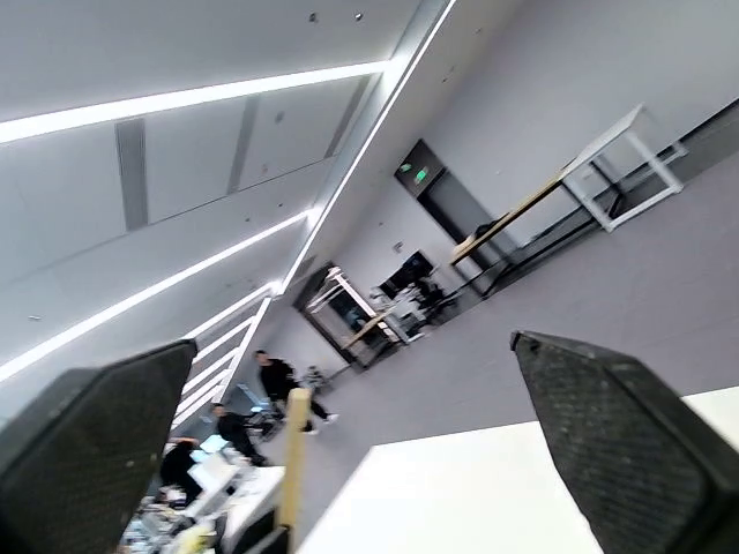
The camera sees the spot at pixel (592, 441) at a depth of 2.6 in.
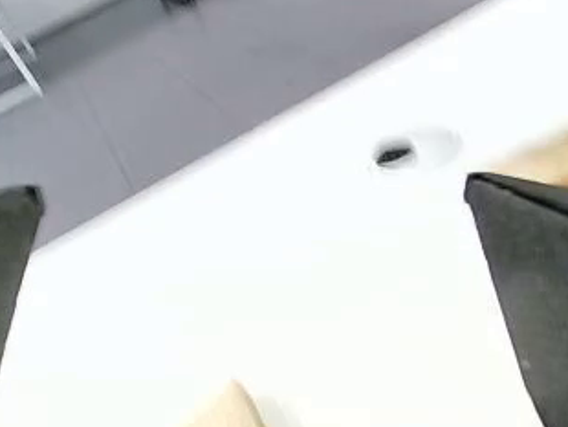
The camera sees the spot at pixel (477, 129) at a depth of 16.1 in.
